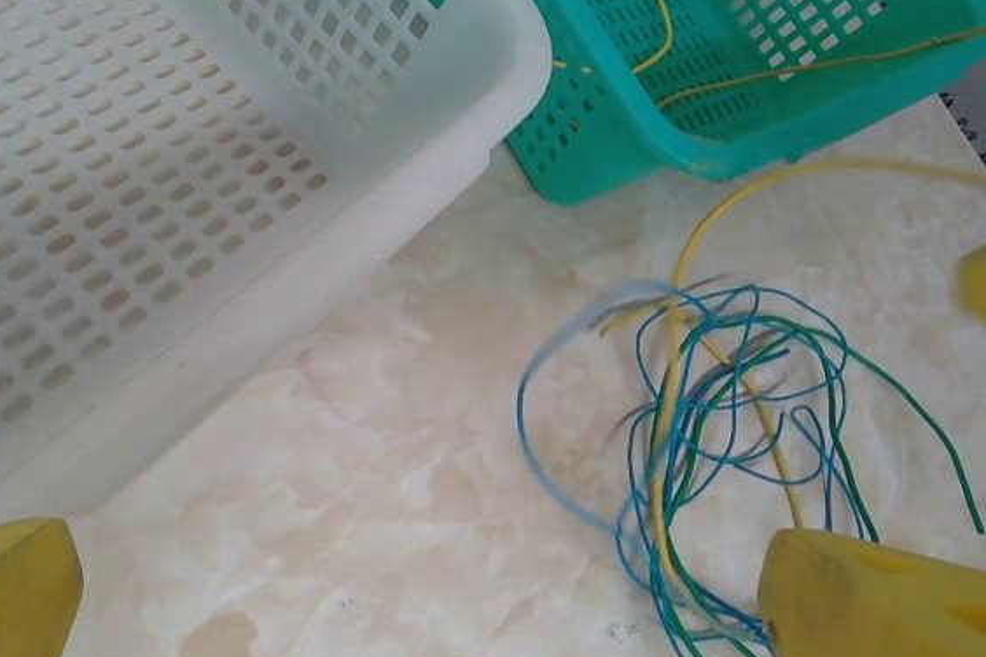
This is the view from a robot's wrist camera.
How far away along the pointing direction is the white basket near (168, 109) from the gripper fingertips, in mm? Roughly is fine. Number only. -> 217
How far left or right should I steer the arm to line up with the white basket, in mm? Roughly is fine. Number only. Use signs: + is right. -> -103
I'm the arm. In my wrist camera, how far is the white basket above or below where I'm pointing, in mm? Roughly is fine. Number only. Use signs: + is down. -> -22
